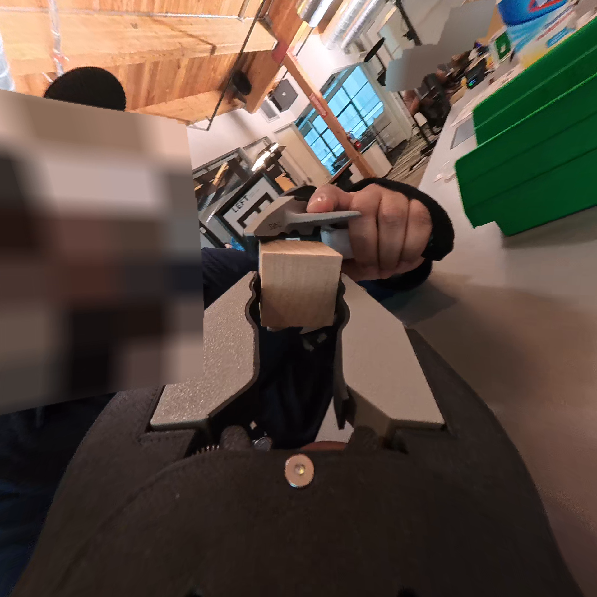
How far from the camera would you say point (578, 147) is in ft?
0.63

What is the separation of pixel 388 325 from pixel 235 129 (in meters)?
5.64

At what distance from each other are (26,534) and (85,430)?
8.5 centimetres

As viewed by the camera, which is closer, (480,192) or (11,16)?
(480,192)

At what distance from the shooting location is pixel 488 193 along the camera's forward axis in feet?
0.79

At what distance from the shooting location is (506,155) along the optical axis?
21.3cm

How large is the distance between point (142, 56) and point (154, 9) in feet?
2.03

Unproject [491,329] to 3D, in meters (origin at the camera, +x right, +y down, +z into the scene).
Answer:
(0.152, 0.024, 0.197)

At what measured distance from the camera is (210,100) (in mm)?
4346

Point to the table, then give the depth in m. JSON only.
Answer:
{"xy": [517, 371], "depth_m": 0.162}

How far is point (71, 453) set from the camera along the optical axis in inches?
10.50

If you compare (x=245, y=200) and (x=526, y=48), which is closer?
(x=526, y=48)

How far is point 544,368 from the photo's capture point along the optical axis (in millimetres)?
153

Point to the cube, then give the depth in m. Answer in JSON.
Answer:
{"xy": [298, 287], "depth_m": 0.122}

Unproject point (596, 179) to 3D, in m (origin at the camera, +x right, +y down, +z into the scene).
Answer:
(0.241, -0.096, 0.203)

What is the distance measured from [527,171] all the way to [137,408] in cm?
31.4

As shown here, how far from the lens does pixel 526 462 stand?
0.422 ft

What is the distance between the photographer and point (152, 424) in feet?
0.20

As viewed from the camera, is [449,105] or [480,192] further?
[449,105]
